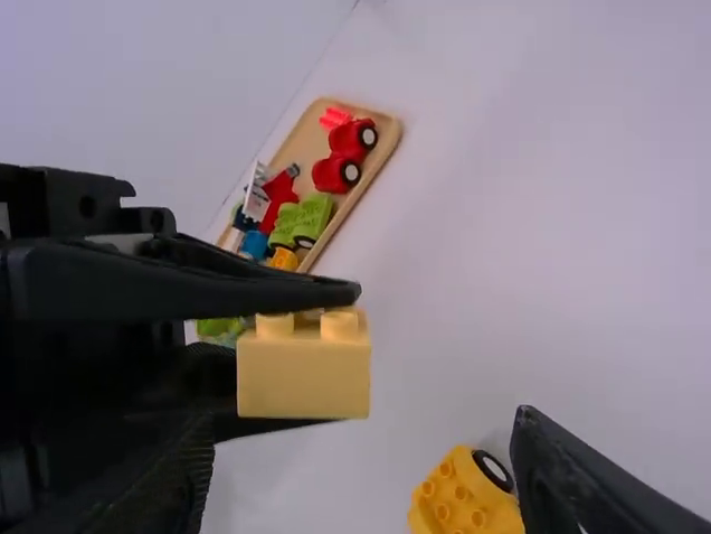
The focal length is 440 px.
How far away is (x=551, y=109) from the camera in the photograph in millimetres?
347

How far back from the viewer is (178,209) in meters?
0.777

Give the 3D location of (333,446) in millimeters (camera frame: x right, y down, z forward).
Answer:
(-18, 145, 354)

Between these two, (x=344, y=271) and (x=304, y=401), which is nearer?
(x=304, y=401)

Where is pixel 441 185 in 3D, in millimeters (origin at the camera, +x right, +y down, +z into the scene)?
(78, -74, 401)

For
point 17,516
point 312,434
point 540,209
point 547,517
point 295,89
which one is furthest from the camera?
point 295,89

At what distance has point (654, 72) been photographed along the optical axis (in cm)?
29.6

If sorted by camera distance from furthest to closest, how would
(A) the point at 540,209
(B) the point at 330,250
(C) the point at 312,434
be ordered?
(B) the point at 330,250
(C) the point at 312,434
(A) the point at 540,209

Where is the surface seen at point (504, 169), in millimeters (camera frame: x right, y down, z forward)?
(120, -78, 353)

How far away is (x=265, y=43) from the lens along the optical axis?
733 mm

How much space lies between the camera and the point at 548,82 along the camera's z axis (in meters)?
0.361

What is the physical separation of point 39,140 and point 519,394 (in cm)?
73.5

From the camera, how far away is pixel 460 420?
28.5 centimetres

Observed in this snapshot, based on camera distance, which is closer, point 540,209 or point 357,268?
point 540,209

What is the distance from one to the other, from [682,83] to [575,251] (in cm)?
12.7

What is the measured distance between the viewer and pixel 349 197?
48.0cm

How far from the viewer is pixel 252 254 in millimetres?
566

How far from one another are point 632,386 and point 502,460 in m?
0.083

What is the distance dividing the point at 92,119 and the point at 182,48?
0.577 feet

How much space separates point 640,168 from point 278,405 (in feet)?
0.907

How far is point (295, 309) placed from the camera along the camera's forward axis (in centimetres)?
11.0

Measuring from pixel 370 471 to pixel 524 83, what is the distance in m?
0.344

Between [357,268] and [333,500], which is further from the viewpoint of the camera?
[357,268]
